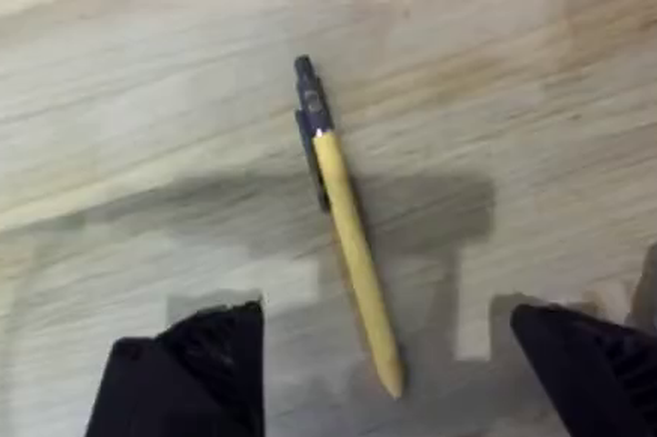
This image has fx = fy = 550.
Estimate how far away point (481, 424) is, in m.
0.23
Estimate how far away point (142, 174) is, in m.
0.24
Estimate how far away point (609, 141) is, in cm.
22.8
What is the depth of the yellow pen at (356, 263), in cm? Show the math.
Physical size ≈ 14.7 cm
Endpoints: (296, 59), (395, 396)
Size in the image = √((395 − 296)² + (396 − 59)²) = 351 px
Distance from the camera = focal length × physical size / size in the image = 550 × 14.7 / 351 = 23.0 cm
